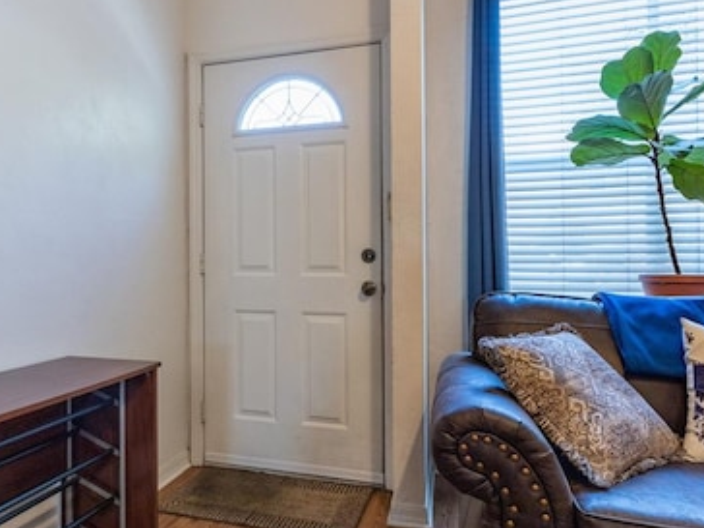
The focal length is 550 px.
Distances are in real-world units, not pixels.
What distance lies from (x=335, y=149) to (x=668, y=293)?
1473mm

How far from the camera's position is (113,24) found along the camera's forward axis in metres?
2.17

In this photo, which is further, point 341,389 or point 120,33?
point 341,389

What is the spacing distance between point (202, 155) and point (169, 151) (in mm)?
201

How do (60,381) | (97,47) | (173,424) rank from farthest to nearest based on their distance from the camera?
(173,424) > (97,47) > (60,381)

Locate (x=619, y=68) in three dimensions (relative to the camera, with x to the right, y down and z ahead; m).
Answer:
(1.04, -0.77, 2.36)

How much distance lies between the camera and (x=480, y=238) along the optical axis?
103 inches

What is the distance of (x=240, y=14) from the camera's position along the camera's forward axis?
2.73 meters

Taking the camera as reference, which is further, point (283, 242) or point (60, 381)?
point (283, 242)

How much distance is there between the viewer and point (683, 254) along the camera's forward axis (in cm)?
260

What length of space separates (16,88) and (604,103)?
2424 millimetres

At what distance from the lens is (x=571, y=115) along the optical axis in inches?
106

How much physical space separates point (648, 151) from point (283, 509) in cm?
204

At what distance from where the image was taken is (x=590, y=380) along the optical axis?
1608 millimetres

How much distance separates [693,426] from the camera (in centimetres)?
170

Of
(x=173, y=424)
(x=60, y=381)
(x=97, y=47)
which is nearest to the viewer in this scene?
(x=60, y=381)

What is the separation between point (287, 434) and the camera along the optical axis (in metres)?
2.67

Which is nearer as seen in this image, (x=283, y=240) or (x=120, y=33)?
(x=120, y=33)

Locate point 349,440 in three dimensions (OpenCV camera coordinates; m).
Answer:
(-0.03, 0.84, 2.62)

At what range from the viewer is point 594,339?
1950mm

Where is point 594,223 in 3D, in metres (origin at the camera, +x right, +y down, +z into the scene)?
(1.08, -0.18, 2.66)

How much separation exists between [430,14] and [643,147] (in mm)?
1175

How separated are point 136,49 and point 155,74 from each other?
166 millimetres
